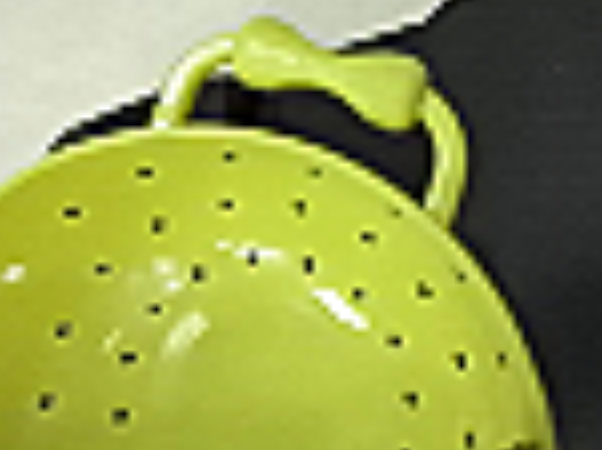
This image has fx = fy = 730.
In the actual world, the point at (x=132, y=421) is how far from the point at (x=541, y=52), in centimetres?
roughly 37.3 centimetres

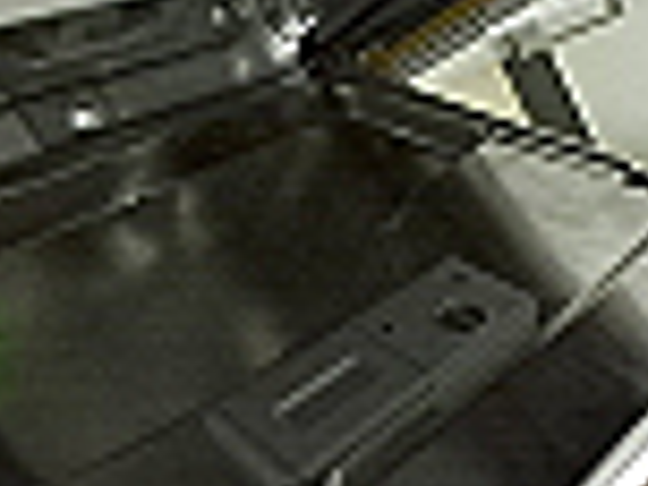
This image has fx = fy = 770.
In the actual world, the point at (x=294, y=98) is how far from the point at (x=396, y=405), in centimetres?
roughly 52.1 centimetres

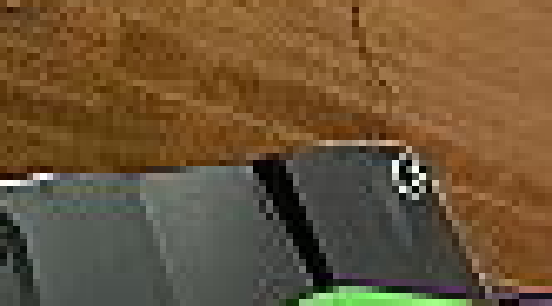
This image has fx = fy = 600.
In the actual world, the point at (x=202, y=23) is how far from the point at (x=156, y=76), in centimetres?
roughly 16.1 centimetres

